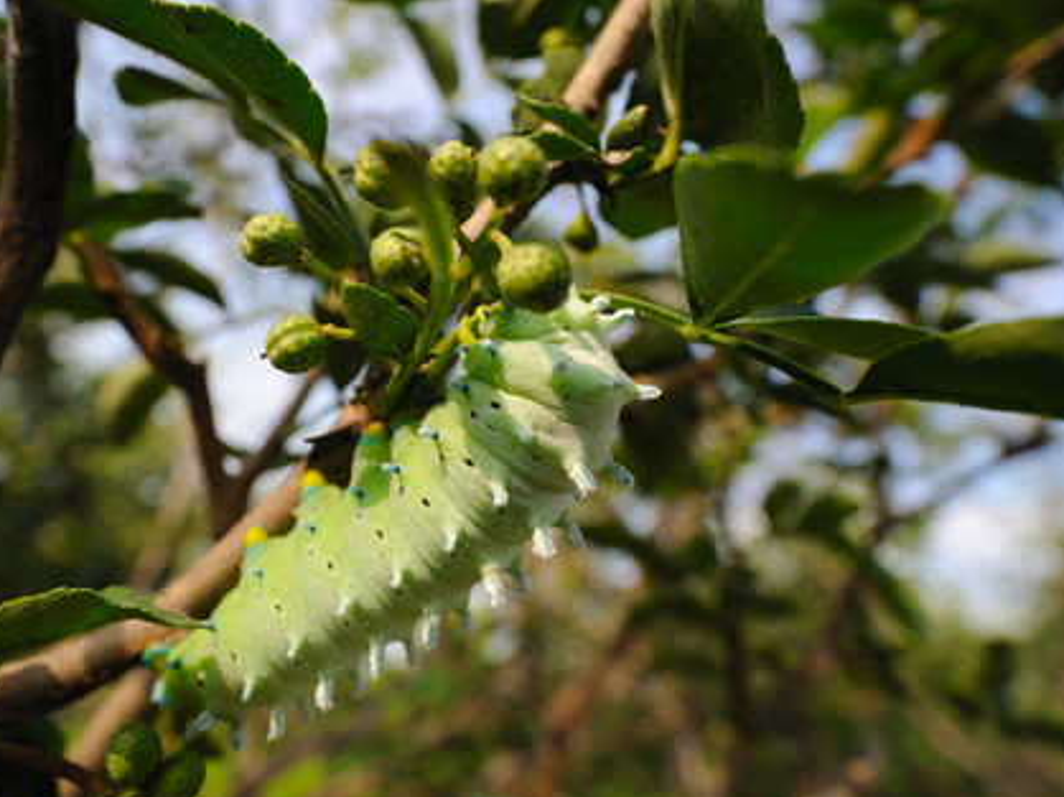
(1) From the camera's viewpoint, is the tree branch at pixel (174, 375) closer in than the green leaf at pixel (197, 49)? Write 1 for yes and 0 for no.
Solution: 0
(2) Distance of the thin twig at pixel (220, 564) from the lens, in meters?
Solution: 0.10 meters
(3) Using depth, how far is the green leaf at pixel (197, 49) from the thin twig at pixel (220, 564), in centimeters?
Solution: 5 centimeters
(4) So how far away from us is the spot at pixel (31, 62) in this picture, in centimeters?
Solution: 10 centimeters
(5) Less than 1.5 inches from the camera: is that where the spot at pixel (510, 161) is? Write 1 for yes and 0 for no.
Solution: 0
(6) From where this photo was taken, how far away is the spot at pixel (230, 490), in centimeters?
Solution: 12 centimeters
